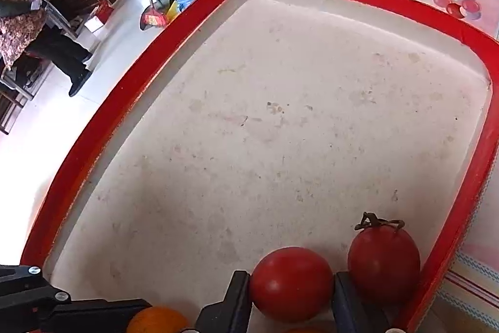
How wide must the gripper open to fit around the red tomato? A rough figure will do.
31 millimetres
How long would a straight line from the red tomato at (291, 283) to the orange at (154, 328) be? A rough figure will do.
65 millimetres
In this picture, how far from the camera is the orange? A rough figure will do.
113 millimetres
